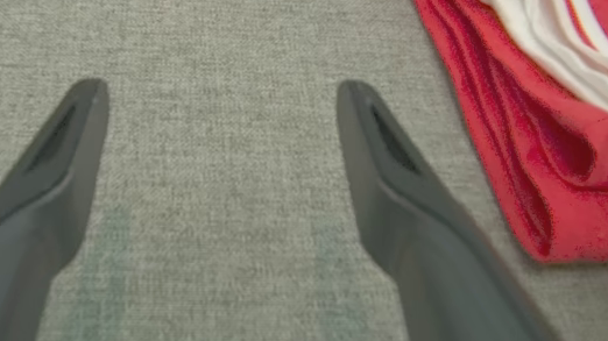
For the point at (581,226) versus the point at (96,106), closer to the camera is the point at (96,106).
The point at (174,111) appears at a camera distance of 6 inches.
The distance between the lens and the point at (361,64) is 6 inches.
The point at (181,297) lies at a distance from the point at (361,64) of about 3 inches.
